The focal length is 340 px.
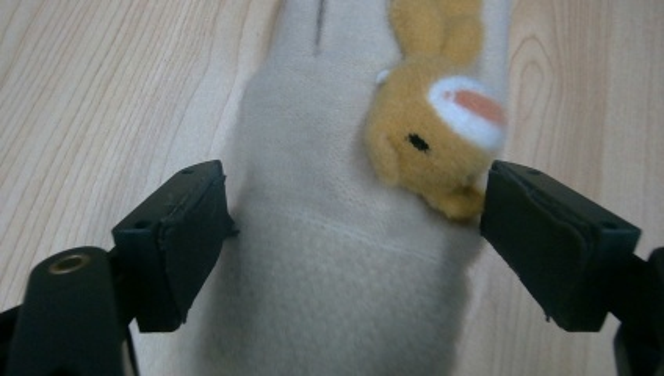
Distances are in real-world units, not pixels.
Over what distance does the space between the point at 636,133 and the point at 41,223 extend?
0.245m

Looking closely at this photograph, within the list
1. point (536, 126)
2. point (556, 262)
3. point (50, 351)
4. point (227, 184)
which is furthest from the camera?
point (536, 126)

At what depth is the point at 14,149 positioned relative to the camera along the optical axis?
13.4cm

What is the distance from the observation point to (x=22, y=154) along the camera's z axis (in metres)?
0.133

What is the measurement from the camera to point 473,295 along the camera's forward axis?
12.6 cm

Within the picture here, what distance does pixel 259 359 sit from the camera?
0.306 ft

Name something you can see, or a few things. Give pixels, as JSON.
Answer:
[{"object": "glove", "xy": [329, 259]}]

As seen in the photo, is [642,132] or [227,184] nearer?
[227,184]

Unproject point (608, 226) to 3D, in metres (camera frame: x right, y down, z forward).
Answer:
(0.054, 0.007, 0.066)

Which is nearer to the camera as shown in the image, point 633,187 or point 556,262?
point 556,262

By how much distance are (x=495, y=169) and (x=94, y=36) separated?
171 millimetres

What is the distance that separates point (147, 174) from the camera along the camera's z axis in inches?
5.24

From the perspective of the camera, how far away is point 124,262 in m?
0.069

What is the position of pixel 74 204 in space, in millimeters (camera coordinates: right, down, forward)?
(-99, 6, 129)

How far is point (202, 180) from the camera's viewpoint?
90 millimetres

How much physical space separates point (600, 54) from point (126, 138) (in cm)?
21.2

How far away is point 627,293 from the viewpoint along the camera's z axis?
0.064m
